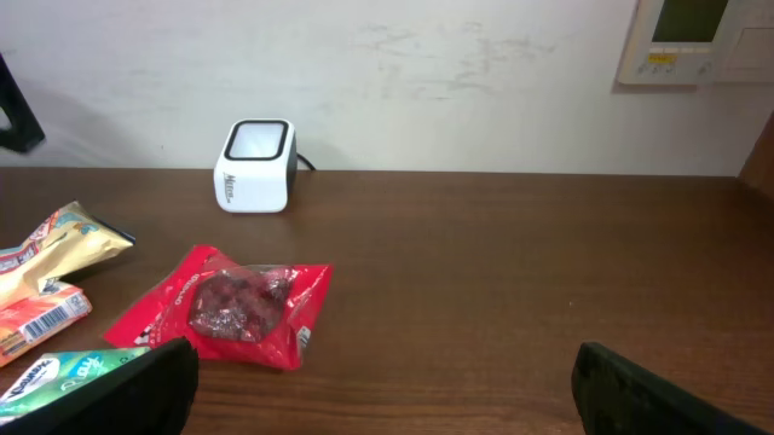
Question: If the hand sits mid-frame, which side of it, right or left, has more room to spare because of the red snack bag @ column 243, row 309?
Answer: right

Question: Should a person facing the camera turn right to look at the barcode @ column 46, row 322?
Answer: yes

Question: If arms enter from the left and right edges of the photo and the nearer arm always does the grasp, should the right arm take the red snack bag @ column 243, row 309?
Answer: no

